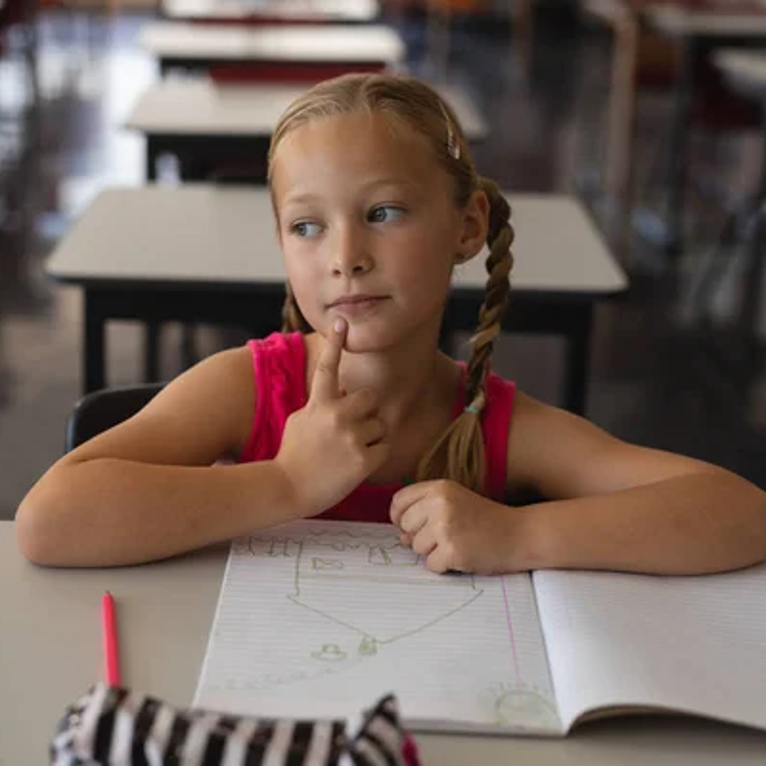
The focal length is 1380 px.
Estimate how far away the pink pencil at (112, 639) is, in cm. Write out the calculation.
Opposite edges: (107, 592), (113, 686)
Actual size across the line of sight ≈ 6.3 cm
Size in the image = √((113 − 107)² + (686 − 592)²) = 94 px
Distance from the camera = focal length × actual size / size in the image = 1380 × 6.3 / 94 = 92.5 cm
